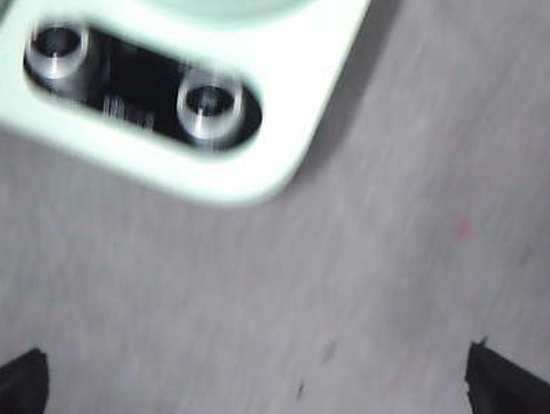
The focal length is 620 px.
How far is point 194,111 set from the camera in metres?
0.309

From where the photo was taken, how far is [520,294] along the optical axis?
1.164 ft

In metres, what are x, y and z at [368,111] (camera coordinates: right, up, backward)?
(0.057, 0.058, -0.384)

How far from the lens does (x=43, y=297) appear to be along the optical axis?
360 mm

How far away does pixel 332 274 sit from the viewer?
360mm

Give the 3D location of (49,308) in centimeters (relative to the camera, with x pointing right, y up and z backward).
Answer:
(-13.1, -5.9, -35.8)

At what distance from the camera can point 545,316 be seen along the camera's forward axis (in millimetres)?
351

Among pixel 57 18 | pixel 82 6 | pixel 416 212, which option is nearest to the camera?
pixel 57 18

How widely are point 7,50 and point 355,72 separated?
203 mm

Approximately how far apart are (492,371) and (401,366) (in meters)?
0.246

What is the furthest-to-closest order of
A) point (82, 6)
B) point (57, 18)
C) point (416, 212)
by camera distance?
point (416, 212), point (82, 6), point (57, 18)

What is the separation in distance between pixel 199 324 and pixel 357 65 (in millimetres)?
186

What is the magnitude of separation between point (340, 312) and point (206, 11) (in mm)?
180

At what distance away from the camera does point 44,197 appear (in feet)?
1.232

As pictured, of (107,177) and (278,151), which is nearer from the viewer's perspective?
(278,151)

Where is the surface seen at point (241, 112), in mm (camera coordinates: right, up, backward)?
(-17, 47, -314)

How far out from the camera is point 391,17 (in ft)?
1.311

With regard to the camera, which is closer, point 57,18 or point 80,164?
point 57,18

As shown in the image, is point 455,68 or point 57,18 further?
point 455,68

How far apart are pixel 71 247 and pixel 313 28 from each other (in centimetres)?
18.8

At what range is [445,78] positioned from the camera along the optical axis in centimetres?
38.8

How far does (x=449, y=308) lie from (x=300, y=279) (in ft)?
0.280

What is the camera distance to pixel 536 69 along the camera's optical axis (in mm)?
388
